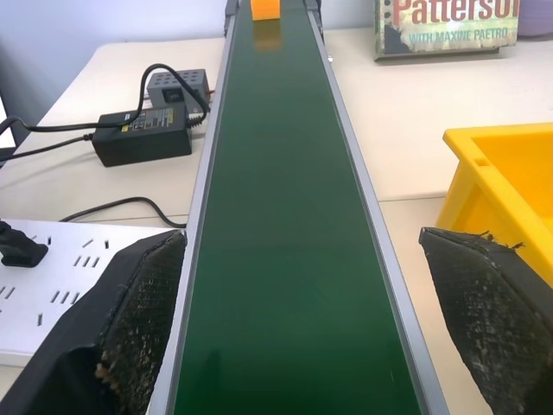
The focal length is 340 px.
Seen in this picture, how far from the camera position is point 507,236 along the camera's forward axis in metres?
0.16

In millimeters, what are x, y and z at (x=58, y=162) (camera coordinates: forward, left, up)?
(355, 228, 48)

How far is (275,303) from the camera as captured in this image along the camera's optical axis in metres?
0.14

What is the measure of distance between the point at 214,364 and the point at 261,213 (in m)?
0.08

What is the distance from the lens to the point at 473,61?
466 millimetres

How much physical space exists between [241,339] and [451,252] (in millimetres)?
79

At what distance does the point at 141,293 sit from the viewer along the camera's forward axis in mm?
70

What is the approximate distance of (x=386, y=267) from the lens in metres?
0.15

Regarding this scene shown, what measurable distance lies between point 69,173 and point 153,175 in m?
0.09

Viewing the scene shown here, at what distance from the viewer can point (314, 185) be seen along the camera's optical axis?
0.19 m

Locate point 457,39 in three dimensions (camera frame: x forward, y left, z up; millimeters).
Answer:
(448, -242, 226)

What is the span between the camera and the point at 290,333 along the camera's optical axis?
0.13 metres

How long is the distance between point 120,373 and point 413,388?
94 mm

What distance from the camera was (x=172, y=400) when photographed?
10.9 cm

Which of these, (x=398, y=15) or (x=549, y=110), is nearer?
(x=549, y=110)

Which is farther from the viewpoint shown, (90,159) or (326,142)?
(90,159)

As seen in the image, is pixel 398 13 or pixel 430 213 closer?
pixel 430 213

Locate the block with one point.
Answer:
[266, 8]
